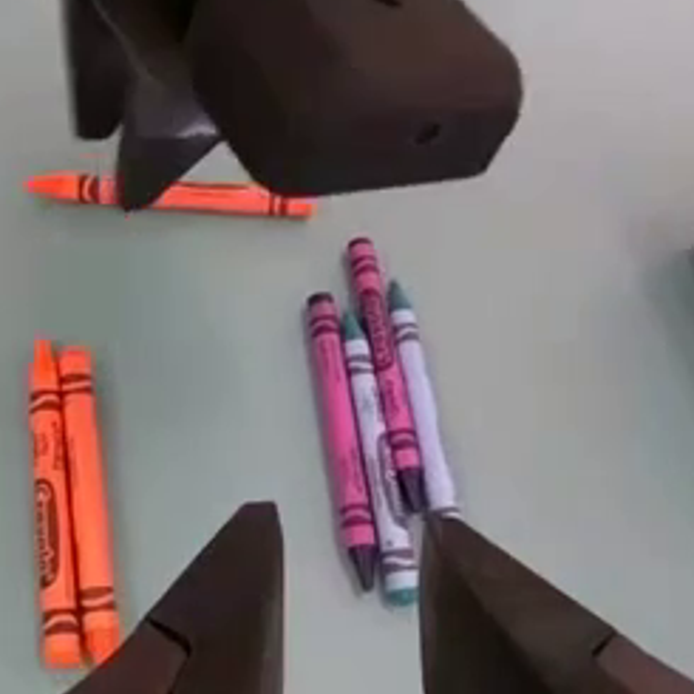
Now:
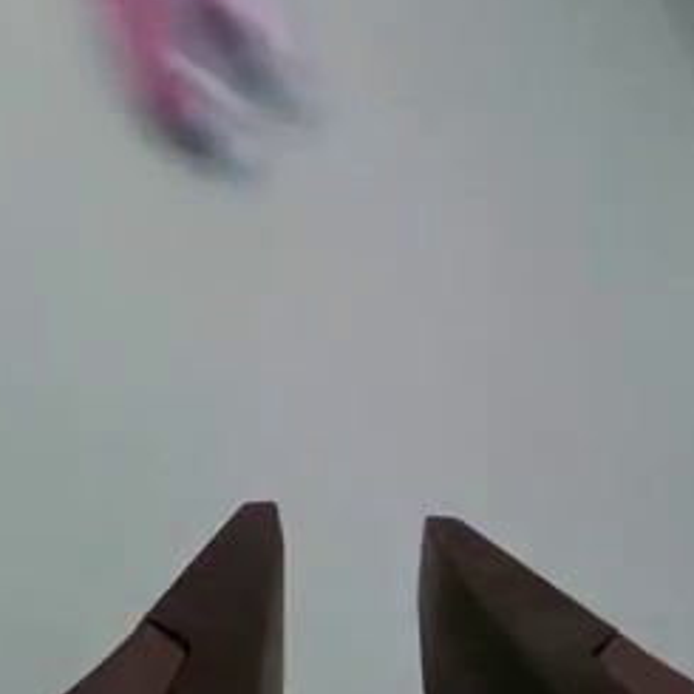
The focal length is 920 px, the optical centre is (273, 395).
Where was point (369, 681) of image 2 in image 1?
out of view
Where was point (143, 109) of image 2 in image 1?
[333, 568]
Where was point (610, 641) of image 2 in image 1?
on the gripper
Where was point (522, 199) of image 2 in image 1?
out of view
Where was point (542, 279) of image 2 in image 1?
out of view
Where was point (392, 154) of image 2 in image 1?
hidden
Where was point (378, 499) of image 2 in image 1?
out of view
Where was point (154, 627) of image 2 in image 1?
on the gripper
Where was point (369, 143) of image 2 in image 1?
hidden
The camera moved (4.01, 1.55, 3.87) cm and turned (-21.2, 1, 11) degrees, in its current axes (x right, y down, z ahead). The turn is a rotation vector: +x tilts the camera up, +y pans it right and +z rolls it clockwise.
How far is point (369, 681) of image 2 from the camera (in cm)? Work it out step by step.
In image 1: out of view, so can't triangulate
Estimated depth ≈ 18.2 cm
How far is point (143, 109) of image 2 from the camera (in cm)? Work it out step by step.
In image 1: (333, 568)
Lens distortion: small
Without the rotation = (333, 568) rotated by (21.2, -1, -11) degrees = (316, 213)
Disparity in x = 316 − 143 = 173 px
Pixels from centre = 316 − 273 = 43 px
Depth = (focal length × move right − pixels from centre × move ahead) ÷ disparity = (920 × 4.01 − 43 × 3.87) ÷ 173 = (3689.2 − 166.41) ÷ 173 = 3522.79 ÷ 173 = 20.4 cm
